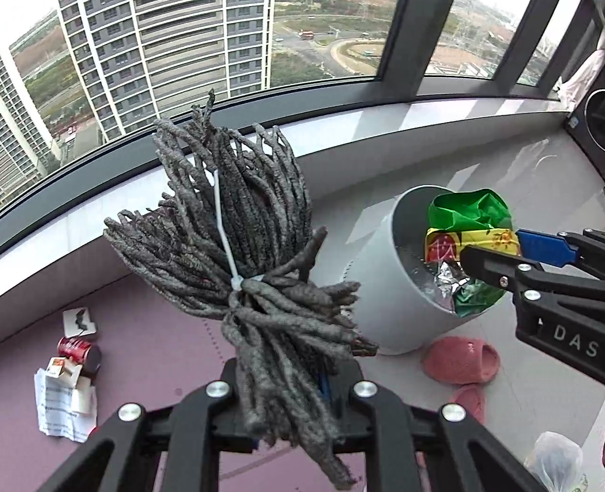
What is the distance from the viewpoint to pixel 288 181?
0.127m

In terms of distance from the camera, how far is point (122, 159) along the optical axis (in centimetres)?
49.7

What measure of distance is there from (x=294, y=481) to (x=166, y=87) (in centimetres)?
84.9

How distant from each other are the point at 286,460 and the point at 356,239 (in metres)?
0.516

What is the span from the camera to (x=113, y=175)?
0.477m

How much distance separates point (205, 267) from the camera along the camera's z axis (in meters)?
0.106

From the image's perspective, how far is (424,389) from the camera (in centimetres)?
53.7

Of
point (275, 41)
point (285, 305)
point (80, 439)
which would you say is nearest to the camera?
point (285, 305)

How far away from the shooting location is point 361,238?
69.8cm

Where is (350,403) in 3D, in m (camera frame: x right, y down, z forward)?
(0.014, 0.045, 0.074)

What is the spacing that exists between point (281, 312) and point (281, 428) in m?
0.036

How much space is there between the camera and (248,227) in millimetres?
112

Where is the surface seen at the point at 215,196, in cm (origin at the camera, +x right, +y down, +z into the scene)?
(-3.4, -1.9, 10.9)

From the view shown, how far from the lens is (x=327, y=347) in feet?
0.281

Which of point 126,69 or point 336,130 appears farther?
point 336,130

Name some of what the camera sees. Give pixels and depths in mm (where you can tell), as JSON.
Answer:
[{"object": "white zip tie", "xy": [226, 241]}, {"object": "red can", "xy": [76, 348], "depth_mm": 418}, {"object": "pink slipper", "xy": [460, 357], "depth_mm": 535}]

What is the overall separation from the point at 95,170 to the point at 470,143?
1.216 m

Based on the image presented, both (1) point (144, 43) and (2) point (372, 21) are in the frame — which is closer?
(1) point (144, 43)
